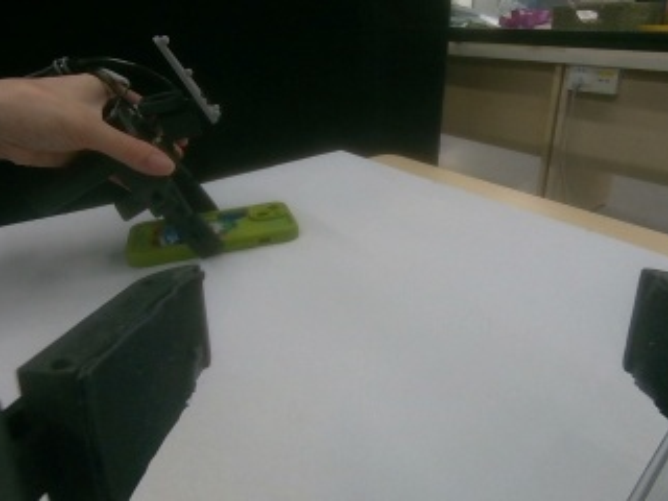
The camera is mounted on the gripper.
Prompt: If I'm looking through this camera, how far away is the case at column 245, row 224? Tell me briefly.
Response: It's about 43.9 cm away.

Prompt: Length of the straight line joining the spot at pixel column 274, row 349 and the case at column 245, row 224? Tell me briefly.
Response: 17.8 cm

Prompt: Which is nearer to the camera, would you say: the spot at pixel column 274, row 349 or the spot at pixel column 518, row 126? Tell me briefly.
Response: Pretty sure it's the spot at pixel column 274, row 349.

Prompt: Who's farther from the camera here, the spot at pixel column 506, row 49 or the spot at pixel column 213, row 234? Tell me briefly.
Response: The spot at pixel column 506, row 49.

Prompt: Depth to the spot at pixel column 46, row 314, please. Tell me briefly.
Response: About 34.2 cm.

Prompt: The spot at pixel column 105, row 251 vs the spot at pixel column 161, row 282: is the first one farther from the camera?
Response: yep

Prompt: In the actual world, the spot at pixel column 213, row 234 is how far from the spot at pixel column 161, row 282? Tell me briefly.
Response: My estimate is 31.8 cm.

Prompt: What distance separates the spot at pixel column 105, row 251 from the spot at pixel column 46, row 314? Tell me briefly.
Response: That's roughly 9.6 cm.

